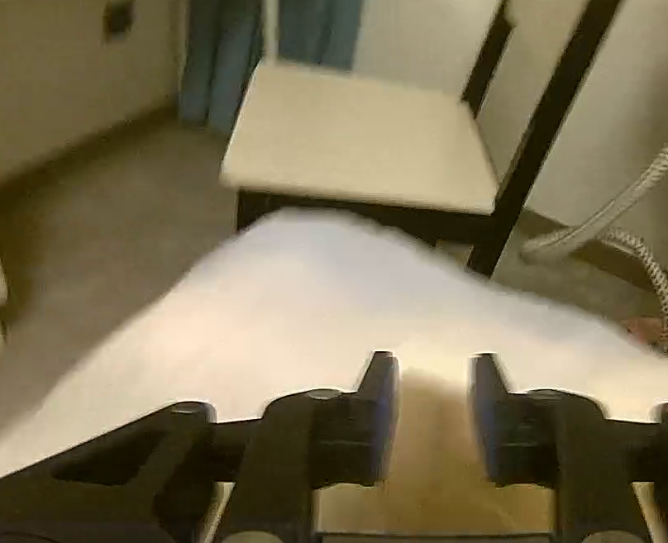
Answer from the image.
### the spot at pixel (519, 442) vs the spot at pixel (179, 49), which is further away
the spot at pixel (179, 49)

### If you measured straight from the spot at pixel (621, 359) to the spot at pixel (167, 321) with a ruler, what would you get?
23.6 cm

### Let me check the distance from the spot at pixel (181, 8) to the spot at pixel (159, 351).
157.2 cm

### In this picture, how far from the camera is the spot at pixel (167, 321)?
29.1 cm

### Straight-line distance, the spot at pixel (179, 49) to the spot at pixel (519, 442)?
180.3 cm

### Depth estimate for the spot at pixel (181, 8), please.
159.6 cm

